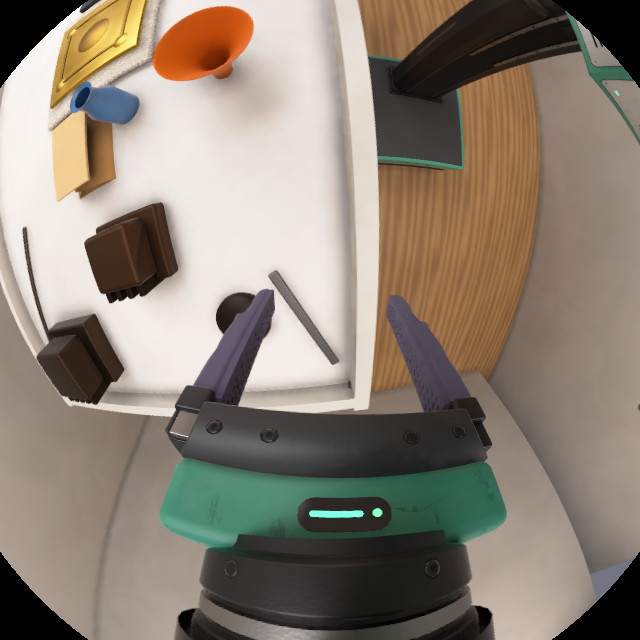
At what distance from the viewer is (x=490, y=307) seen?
1313 millimetres

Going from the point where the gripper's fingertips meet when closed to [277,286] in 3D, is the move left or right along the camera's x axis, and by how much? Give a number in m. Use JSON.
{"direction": "left", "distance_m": 0.069}

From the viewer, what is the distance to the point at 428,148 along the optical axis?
0.64 meters

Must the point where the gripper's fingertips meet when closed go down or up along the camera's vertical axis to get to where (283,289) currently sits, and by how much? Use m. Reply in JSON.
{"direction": "up", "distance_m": 0.032}

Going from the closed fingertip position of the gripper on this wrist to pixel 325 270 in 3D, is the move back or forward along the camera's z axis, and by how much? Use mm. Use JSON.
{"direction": "forward", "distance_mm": 171}

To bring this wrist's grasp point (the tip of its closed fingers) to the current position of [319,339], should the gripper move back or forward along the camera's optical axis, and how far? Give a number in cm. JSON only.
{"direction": "forward", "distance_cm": 22.4}

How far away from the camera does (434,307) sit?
50.05 inches

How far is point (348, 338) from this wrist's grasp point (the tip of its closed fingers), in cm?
24.5

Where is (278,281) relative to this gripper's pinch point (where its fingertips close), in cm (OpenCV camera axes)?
(-6.7, -4.2, 16.5)

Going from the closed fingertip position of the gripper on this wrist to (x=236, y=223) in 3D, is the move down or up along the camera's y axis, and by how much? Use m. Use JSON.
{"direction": "up", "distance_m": 0.118}

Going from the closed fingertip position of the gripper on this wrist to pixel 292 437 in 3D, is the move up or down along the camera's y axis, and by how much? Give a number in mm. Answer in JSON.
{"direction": "down", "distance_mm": 42}

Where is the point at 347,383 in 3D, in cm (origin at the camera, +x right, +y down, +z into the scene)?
(5.4, 12.6, 45.9)

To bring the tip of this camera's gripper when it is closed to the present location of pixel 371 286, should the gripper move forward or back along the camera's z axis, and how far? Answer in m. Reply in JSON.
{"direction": "forward", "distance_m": 0.141}

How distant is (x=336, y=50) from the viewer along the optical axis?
0.532 feet

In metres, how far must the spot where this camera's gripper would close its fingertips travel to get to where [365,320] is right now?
0.18

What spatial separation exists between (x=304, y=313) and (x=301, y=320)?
13mm

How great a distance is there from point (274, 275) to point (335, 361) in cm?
18.8

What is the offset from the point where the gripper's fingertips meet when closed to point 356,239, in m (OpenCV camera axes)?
(0.036, -0.085, 0.108)

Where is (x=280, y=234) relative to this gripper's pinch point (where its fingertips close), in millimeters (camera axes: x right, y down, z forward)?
(-62, -104, 139)
